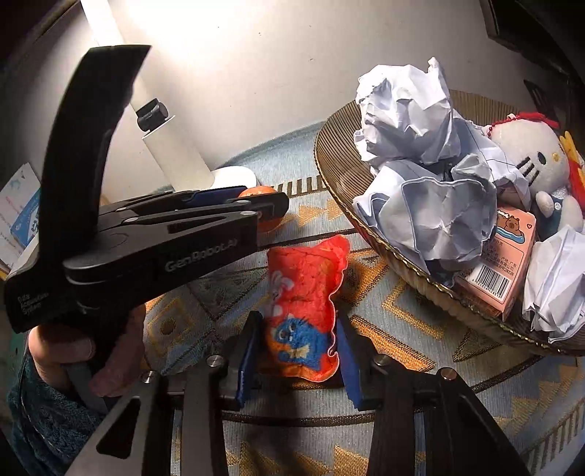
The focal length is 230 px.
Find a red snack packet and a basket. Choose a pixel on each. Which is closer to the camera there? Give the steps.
Red snack packet: at (304, 293), depth ~ 11.7 cm
Basket: at (336, 147), depth ~ 13.8 cm
Compare the depths: 11.7 < 13.8
Answer: red snack packet
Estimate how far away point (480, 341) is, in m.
0.093
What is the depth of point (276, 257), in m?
0.135
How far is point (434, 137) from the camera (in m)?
0.070
